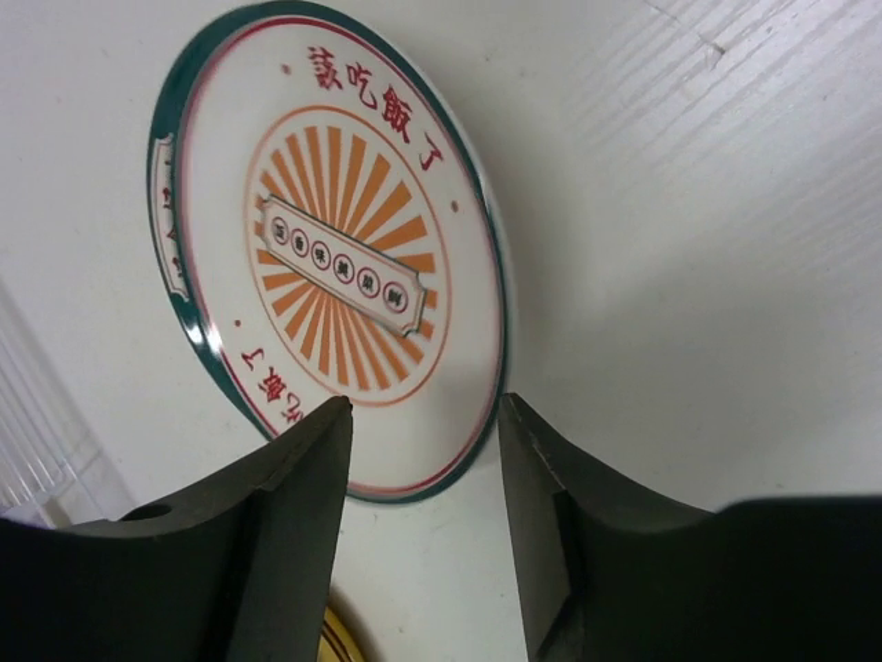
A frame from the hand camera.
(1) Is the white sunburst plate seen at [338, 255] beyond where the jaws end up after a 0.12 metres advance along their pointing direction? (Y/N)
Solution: N
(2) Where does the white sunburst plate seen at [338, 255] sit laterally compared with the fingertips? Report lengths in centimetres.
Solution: left: 3.5 centimetres
